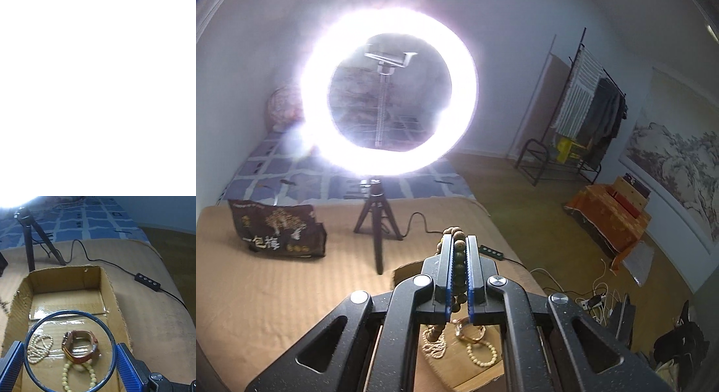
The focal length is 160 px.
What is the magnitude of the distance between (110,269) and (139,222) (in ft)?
4.634

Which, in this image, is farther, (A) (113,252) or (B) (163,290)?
(A) (113,252)

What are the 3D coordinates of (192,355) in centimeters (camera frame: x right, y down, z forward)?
(19.0, 11.3, 25.5)

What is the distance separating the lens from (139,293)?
1.195 feet

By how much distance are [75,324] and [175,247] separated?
1.363 m

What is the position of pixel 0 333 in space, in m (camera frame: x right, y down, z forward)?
(-0.195, 0.080, 0.271)

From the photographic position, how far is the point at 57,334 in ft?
0.896

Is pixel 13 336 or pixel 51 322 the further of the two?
pixel 51 322

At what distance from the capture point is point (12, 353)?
84mm

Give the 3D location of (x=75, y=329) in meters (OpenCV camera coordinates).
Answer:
(-0.040, 0.065, 0.283)

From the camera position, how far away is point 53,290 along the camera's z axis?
0.349 m

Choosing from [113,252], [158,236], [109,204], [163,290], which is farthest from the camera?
[158,236]

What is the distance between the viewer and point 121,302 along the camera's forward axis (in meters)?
0.344

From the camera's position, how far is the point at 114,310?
0.266 meters

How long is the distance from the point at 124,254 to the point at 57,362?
1.254 feet

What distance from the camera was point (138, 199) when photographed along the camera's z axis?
1391 mm

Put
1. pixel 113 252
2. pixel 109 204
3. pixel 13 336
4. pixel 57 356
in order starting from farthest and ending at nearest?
pixel 109 204
pixel 113 252
pixel 57 356
pixel 13 336

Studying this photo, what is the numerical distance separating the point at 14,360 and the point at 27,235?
0.333 m

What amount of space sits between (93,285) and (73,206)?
2.904 ft

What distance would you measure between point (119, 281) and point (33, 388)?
30.4 cm

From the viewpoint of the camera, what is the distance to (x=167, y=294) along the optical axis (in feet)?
1.210

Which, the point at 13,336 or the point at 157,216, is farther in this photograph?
the point at 157,216

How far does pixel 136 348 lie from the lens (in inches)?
10.42
